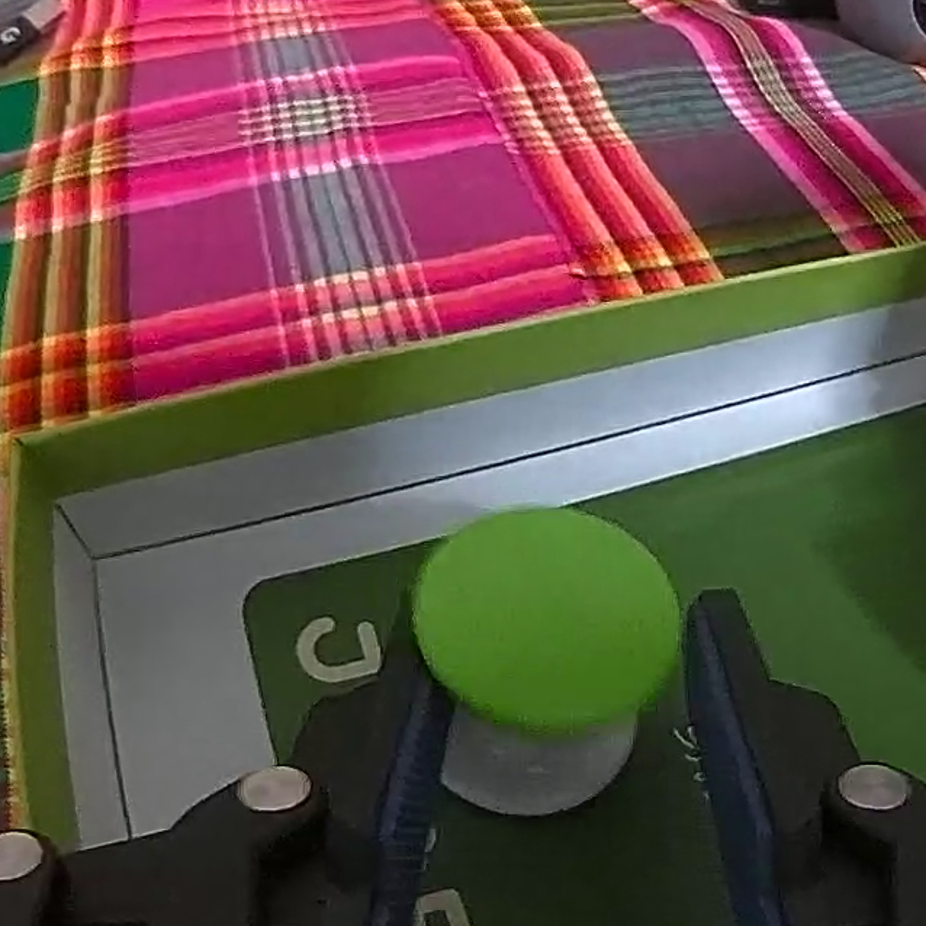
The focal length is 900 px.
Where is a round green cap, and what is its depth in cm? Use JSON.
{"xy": [543, 616], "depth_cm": 10.7}
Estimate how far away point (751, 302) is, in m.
0.148
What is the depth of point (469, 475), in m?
0.154
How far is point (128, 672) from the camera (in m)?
0.124
